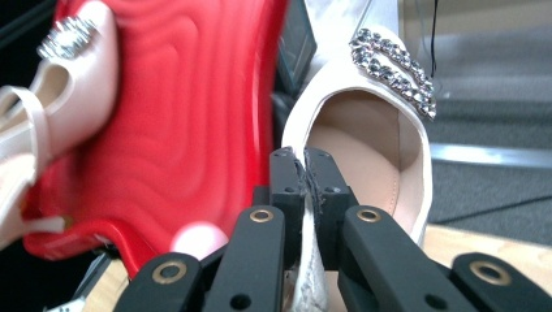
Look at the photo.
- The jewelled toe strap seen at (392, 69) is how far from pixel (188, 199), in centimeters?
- 15.7 centimeters.
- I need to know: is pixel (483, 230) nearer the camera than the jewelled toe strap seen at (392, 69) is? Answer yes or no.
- No.
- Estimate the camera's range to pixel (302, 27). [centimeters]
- 177.1 centimeters.
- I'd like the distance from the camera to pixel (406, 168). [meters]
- 0.150 meters.
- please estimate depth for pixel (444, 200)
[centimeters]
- 112.0 centimeters.
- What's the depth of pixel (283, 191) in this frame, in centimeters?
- 8.2 centimeters.
